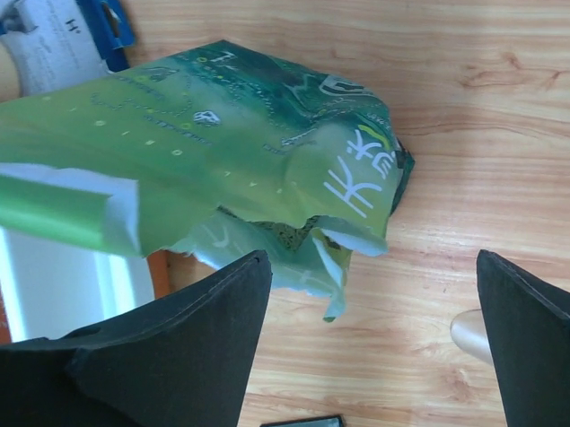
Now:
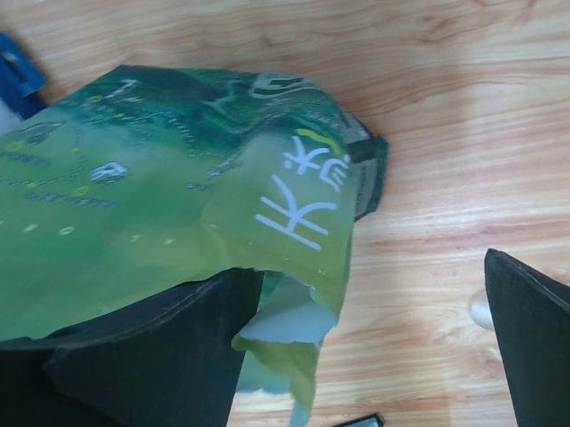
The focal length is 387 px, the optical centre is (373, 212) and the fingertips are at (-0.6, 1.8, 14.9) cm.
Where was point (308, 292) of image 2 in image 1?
[360, 229]
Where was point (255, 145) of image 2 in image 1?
[326, 130]
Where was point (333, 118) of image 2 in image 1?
[387, 121]
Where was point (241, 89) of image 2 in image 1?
[314, 83]
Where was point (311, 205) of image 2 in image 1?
[363, 184]
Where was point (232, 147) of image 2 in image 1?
[302, 127]
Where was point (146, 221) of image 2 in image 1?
[235, 163]
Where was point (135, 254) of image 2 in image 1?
[228, 185]
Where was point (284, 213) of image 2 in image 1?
[343, 186]
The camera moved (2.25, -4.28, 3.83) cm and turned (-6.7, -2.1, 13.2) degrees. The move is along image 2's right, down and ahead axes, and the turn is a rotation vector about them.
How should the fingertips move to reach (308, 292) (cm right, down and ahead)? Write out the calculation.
Same point in image 1: (360, 229)
Lens distortion: small
Corrected for the turn = (360, 229) rotated by (6.7, 2.1, -13.2) degrees = (373, 185)
Shift in y = 185 − 292 = -107 px
Pixels from centre = 185 − 212 = -27 px
Depth = (focal length × move down − pixels from centre × move ahead) / shift = (387 × (-4.28) − (-27) × 3.83) / (-107) = (-1656.36 − (-103.41)) / (-107) = -1552.95 / (-107) = 14.5 cm
Right of the camera = (x − centre x) × depth / focal length = (308 − 373) × 14.5 / 387 = -2.4 cm
Down from the camera = (y − centre y) × depth / focal length = (292 − 212) × 14.5 / 387 = 3.0 cm
Offset = (right, down, depth) − fingertips = (-2.4, 3.0, 14.5) − (-0.6, 1.8, 14.9) = (-1.8, 1.2, -0.4) cm
If I closed now, would that point be between the fingertips? yes
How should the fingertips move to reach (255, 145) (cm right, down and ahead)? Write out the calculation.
Same point in image 1: (326, 130)
Lens distortion: small
Corrected for the turn = (326, 130) rotated by (6.7, 2.1, -13.2) degrees = (316, 94)
Shift in x = 316 − 255 = 61 px
Pixels from centre = 316 − 373 = -57 px
Depth = (focal length × move right − pixels from centre × move ahead) / shift = (387 × 2.25 − (-57) × 3.83) / 61 = (870.75 − (-218.31)) / 61 = 1089.06 / 61 = 17.9 cm
Right of the camera = (x − centre x) × depth / focal length = (255 − 373) × 17.9 / 387 = -5.5 cm
Down from the camera = (y − centre y) × depth / focal length = (145 − 212) × 17.9 / 387 = -3.1 cm
Offset = (right, down, depth) − fingertips = (-5.5, -3.1, 17.9) − (-0.6, 1.8, 14.9) = (-4.9, -4.9, 3.0) cm
If I closed now, would that point be between the fingertips? no
